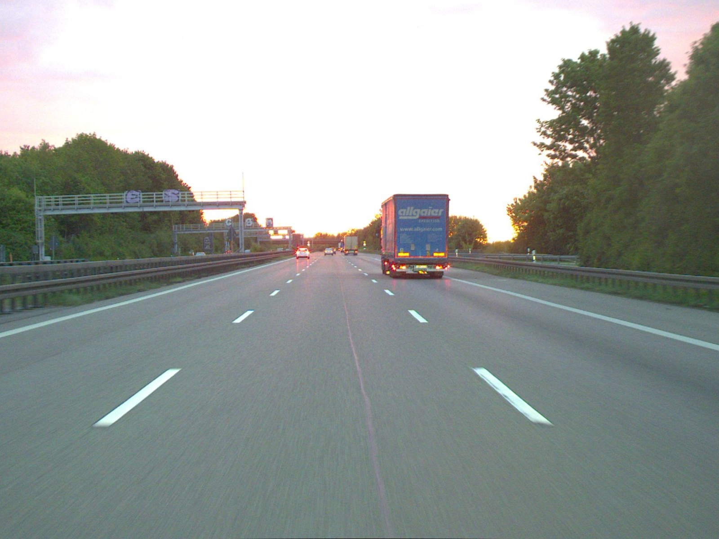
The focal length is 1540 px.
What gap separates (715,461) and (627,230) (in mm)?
61473

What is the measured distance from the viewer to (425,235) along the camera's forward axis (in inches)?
2825

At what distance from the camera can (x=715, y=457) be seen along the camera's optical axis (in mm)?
11532

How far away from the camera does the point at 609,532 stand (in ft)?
27.8

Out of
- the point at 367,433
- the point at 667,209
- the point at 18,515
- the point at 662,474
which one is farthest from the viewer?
the point at 667,209

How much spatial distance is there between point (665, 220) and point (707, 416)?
51.0m

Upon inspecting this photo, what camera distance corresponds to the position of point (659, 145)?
69.6 m

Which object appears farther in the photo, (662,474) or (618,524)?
(662,474)

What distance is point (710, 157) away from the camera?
52173mm

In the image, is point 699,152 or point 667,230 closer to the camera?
point 699,152

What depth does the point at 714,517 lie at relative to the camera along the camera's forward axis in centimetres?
900

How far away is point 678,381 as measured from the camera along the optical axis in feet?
59.0

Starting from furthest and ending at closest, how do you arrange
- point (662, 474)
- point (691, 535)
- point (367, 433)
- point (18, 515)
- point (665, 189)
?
point (665, 189) > point (367, 433) > point (662, 474) > point (18, 515) > point (691, 535)

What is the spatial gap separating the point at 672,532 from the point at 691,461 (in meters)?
2.90

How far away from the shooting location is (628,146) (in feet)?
235

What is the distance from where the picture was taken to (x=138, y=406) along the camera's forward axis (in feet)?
50.1

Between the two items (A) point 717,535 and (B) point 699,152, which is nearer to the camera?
(A) point 717,535

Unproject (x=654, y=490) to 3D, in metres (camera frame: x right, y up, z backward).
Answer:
(1.91, -1.42, -9.94)

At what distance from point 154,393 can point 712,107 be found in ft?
127

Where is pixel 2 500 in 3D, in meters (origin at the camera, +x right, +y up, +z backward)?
(-2.27, -1.46, -9.82)

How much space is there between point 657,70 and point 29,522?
64100mm

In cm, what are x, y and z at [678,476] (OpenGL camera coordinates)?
(217, -140, -1048)

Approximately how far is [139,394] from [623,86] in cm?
5719
